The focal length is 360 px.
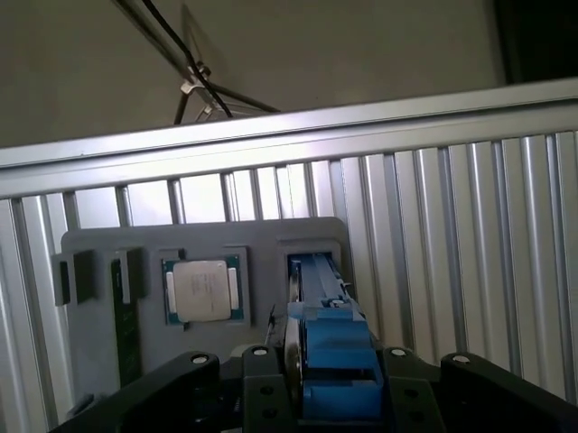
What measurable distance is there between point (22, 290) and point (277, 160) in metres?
0.21

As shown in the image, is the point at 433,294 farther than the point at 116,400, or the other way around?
the point at 433,294

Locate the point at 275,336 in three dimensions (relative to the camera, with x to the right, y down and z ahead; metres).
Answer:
(-0.005, 0.043, 0.132)

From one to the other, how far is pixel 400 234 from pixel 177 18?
1.05 meters

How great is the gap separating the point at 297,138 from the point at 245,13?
94.8 centimetres

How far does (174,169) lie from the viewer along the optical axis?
10.24 inches

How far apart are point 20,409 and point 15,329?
0.06 m

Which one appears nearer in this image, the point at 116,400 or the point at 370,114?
the point at 116,400

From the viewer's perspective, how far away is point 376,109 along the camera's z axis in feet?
0.85

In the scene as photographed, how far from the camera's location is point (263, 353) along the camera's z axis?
11.3cm

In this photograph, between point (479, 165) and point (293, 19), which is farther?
point (293, 19)

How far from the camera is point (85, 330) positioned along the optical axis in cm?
25.7

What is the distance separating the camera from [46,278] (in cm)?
26.3

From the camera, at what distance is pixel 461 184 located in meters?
0.26

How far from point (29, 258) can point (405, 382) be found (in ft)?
0.92

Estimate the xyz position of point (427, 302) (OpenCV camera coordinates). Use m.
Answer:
(0.103, 0.060, 0.265)

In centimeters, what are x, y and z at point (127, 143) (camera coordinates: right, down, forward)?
(-11.7, -5.7, 26.0)

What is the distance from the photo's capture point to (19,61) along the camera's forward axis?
1.04 meters

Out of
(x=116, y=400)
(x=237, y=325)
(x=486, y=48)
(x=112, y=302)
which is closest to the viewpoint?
(x=116, y=400)

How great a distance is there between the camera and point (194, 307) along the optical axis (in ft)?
0.80

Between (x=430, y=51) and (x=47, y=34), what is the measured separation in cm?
112.1

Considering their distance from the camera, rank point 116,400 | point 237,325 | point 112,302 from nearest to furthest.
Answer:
point 116,400 → point 112,302 → point 237,325

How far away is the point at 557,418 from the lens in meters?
0.08
